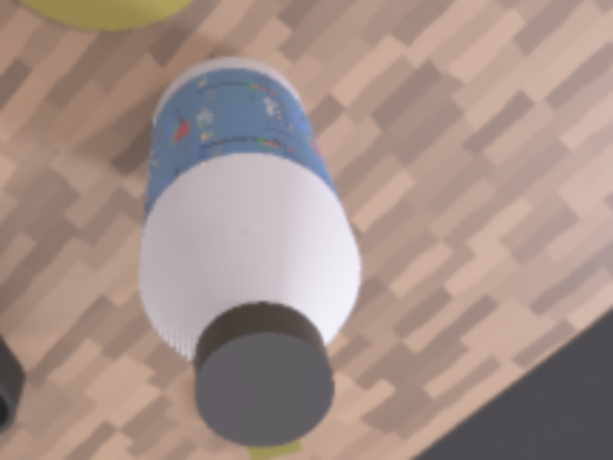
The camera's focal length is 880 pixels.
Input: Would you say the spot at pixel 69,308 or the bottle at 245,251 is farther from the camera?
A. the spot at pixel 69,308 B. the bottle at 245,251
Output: A
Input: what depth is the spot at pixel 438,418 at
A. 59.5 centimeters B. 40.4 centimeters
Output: B
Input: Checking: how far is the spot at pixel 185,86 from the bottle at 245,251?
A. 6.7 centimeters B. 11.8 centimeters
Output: B
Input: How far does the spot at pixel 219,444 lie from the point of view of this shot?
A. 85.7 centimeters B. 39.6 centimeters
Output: B
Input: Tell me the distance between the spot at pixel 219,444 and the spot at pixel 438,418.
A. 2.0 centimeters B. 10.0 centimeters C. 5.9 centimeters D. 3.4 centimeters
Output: B
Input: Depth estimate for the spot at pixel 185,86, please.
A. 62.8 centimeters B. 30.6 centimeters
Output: B
